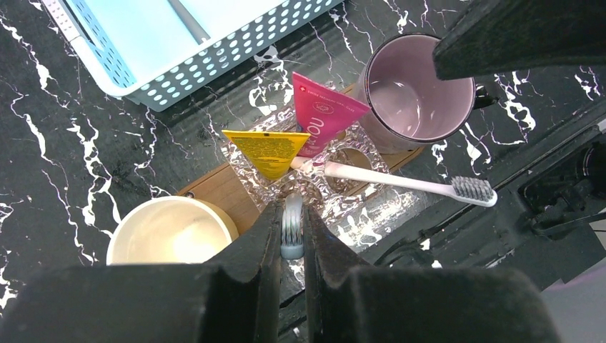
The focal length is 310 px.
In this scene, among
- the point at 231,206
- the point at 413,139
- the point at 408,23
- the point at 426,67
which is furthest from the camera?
the point at 408,23

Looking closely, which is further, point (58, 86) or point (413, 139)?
point (58, 86)

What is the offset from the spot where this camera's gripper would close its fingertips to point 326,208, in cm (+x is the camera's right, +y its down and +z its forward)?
(2.4, 0.8, 8.2)

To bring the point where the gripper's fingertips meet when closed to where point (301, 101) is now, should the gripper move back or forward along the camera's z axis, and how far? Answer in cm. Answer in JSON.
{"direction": "forward", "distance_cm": 3.7}

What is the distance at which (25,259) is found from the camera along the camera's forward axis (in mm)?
313

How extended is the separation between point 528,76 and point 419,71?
0.622 ft

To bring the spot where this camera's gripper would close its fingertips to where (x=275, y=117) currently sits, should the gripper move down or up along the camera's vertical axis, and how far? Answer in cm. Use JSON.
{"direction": "up", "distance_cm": 6.1}

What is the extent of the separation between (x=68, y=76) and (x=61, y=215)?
0.151 meters

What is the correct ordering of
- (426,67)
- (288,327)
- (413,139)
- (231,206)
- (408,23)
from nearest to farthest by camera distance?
1. (413,139)
2. (426,67)
3. (231,206)
4. (288,327)
5. (408,23)

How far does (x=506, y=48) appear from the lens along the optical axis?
7.7 cm

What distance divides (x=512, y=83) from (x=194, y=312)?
17.62 inches

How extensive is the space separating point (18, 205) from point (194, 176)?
18.3cm

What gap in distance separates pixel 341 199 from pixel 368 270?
7.93 inches

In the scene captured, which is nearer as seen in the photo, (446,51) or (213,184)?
(446,51)

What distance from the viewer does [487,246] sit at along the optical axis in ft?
1.139

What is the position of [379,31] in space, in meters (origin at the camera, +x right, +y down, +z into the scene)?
(0.097, -0.168, 0.362)

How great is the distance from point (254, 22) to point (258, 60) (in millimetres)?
72

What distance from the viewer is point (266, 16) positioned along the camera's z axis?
281 mm

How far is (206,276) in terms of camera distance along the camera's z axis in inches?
1.29

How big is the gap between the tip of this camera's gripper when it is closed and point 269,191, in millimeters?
82

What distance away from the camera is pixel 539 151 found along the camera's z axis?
14.19 inches

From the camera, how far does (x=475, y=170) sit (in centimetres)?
35.3

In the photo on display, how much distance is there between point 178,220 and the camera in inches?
8.97

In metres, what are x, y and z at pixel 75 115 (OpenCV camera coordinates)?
(-0.241, -0.064, 0.331)

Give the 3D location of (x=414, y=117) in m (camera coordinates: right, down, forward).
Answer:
(0.120, -0.058, 0.317)

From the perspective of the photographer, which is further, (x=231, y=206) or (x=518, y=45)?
(x=231, y=206)

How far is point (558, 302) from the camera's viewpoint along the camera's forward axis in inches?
13.48
